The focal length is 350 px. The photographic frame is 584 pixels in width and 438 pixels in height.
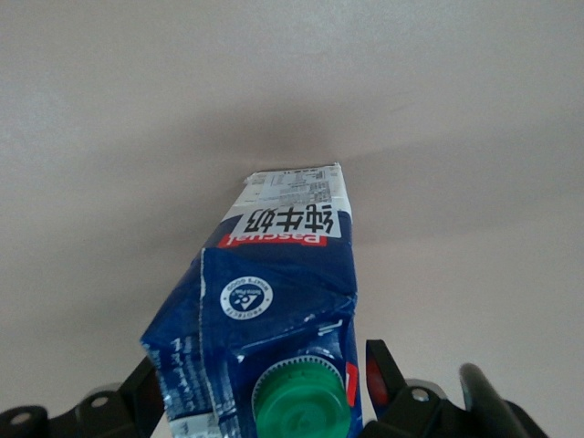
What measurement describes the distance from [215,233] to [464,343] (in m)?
0.303

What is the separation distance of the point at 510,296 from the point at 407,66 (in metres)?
0.234

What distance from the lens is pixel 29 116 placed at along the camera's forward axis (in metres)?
0.277

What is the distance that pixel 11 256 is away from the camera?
0.328 meters

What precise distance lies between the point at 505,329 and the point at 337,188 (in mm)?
254

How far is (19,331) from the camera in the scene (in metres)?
0.363

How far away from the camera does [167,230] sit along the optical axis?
0.313 metres

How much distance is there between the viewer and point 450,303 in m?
0.336

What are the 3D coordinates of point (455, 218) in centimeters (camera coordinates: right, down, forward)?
(13.9, -0.2, 30.2)

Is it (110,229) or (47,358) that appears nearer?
(110,229)

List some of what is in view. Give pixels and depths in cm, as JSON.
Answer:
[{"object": "milk", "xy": [274, 275], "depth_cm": 12.9}]

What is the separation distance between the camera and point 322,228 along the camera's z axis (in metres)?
0.164

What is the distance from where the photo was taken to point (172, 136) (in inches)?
11.04

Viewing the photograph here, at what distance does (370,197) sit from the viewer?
0.973 feet

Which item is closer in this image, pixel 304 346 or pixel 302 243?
pixel 304 346

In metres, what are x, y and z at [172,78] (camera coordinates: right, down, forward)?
(-0.092, -0.106, 0.264)

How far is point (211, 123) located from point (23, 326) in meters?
0.294

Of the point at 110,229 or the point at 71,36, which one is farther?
the point at 110,229
